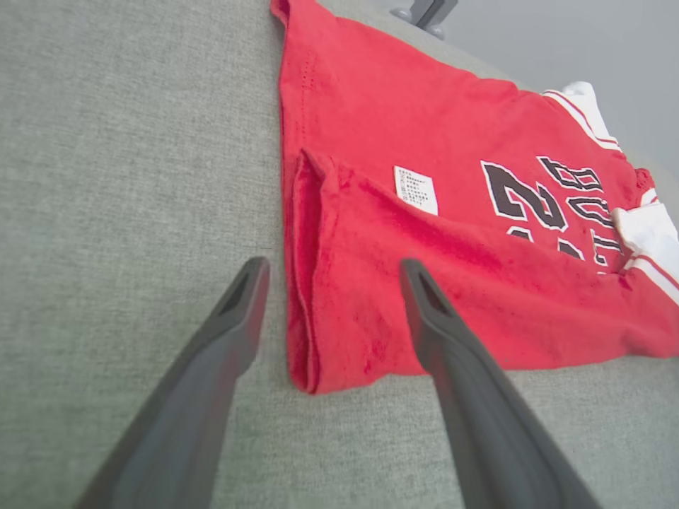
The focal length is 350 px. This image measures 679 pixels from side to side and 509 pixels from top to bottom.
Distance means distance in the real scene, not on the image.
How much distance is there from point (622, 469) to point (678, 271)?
0.174 metres

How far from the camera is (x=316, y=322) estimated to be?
5.17 inches

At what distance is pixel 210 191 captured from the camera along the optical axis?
0.143m

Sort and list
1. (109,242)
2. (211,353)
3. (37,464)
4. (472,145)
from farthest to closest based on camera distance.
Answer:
(472,145) > (109,242) > (37,464) > (211,353)

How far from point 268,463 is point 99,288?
0.083 meters

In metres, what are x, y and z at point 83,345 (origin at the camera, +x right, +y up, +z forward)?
(-0.081, -0.029, 0.109)

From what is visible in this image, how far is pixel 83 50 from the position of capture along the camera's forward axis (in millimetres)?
142

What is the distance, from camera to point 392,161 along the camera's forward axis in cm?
19.3

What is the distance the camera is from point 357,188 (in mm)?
167

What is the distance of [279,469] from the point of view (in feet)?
0.399

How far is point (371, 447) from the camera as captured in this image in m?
0.137

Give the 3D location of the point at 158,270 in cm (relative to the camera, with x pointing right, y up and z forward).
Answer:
(-6.5, -0.6, 12.5)

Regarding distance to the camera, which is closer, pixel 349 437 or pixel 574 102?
pixel 349 437

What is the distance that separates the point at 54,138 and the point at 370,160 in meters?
0.137

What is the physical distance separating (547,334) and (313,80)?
0.189m

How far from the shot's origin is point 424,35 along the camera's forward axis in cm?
28.3

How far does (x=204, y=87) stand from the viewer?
0.160 metres

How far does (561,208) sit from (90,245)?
29.6 centimetres

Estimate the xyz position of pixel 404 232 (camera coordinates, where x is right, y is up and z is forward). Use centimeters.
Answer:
(3.2, 1.1, 17.3)

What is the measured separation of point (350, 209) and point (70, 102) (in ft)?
0.398

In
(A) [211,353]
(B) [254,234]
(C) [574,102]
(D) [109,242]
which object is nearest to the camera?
(A) [211,353]

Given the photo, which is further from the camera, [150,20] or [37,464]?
[150,20]

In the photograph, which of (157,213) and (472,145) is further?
(472,145)
